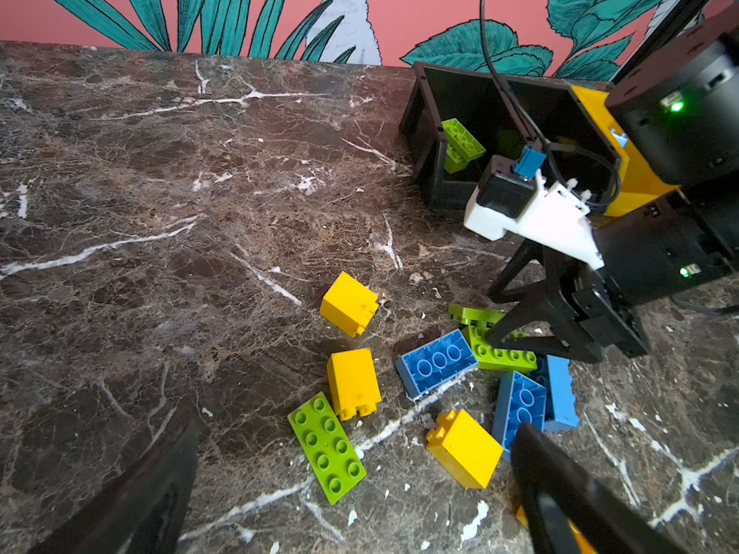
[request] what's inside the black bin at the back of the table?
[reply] there's a green toy brick in the black bin.
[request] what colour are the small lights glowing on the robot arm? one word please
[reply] green
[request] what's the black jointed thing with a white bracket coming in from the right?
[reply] it's a robot arm with a gripper on the end.
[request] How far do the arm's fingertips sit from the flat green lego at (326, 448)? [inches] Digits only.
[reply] 6.5
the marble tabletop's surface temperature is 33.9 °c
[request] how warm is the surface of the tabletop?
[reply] 33.9 °c
